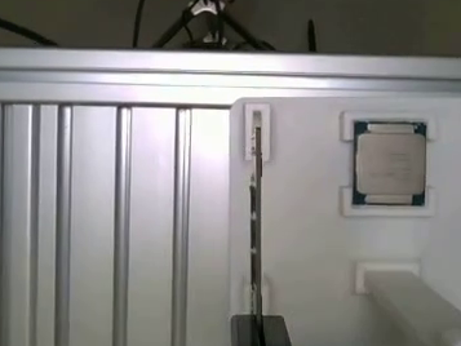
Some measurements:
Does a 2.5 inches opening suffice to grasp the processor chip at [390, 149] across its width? yes
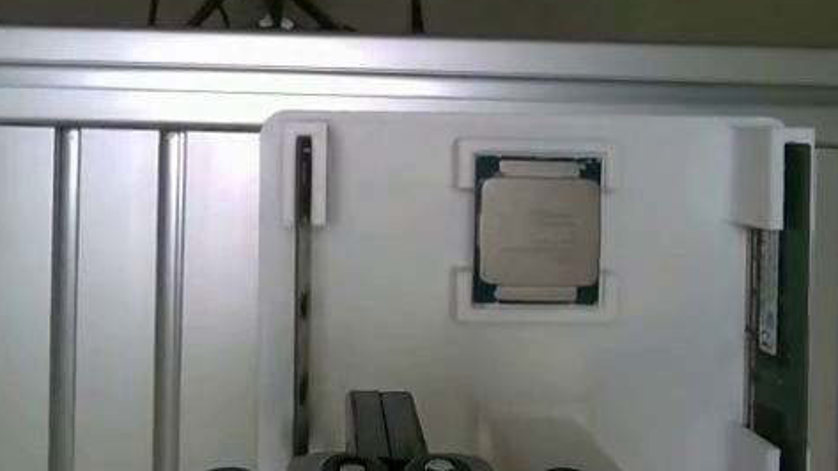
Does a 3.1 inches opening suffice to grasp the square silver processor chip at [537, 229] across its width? yes
